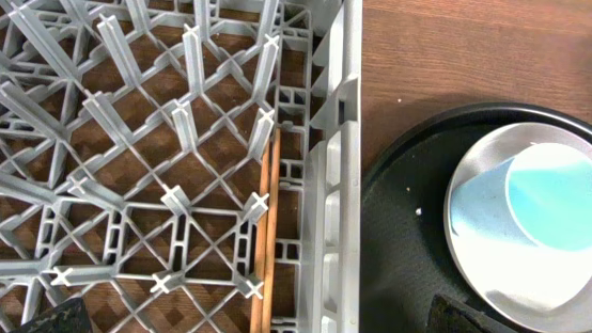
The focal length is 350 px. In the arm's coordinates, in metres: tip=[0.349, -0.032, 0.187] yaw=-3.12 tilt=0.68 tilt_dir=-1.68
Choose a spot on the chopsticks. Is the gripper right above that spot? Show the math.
Chopsticks: at (263, 268)
Where the gripper would land: (235, 287)
Gap right in the image ≈ 0.021 m
Gap up in the image ≈ 0.014 m
Image right, in the arm's axes = (cos(yaw), sin(yaw)) = (cos(-3.12), sin(-3.12)) = (-1.000, -0.022)
Image up, in the arm's axes = (-sin(yaw), cos(yaw)) = (0.022, -1.000)
Move = gap right × image right + gap up × image up = 0.021 × (-1.000, -0.022) + 0.014 × (0.022, -1.000) = (-0.021, -0.014) m
New position = tip + move = (0.349, -0.032) + (-0.021, -0.014) = (0.328, -0.046) m
Distance to move = √((-0.021)² + (-0.014)²) = 0.025 m
Lined up (within 0.02 m)? 0.025 ≥ 0.02, so no
